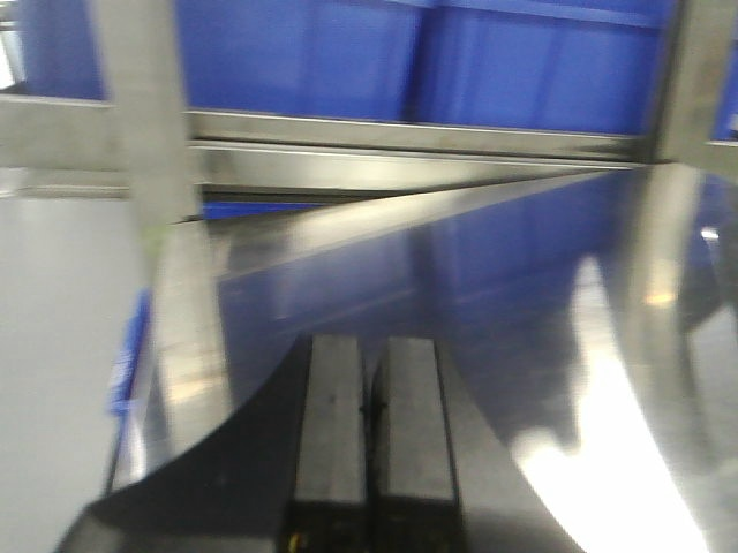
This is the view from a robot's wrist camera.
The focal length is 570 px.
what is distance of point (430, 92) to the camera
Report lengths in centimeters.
about 77.2 cm
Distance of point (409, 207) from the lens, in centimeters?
about 63.9 cm
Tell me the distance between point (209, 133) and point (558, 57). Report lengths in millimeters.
about 424 mm
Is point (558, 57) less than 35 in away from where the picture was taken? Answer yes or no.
yes
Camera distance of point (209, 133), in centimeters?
about 61.1 cm
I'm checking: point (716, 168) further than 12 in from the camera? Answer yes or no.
yes
